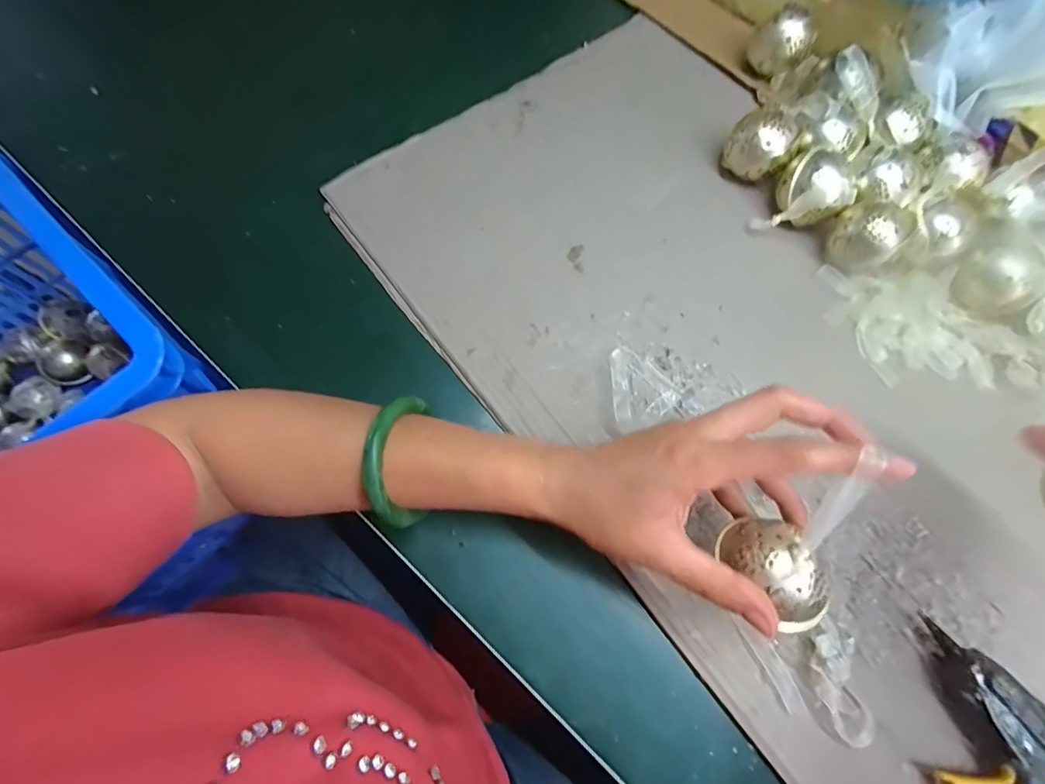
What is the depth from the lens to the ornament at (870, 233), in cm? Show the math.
Opposite edges: (828, 232), (916, 231)
Actual span parallel to the image plane ≈ 6.9 cm
Span in the image = √((916 - 828)² + (232 - 231)²) = 88 px
Focal length ≈ 510 px
Depth = focal length · actual span / span in the image = 510 · 6.9 / 88 = 40.0 cm
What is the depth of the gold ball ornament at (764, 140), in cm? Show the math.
Opposite edges: (782, 109), (740, 179)
Actual span parallel to the image plane ≈ 6.8 cm
Span in the image = √((782 - 740)² + (179 - 109)²) = 82 px
Depth = focal length · actual span / span in the image = 510 · 6.8 / 82 = 42.3 cm
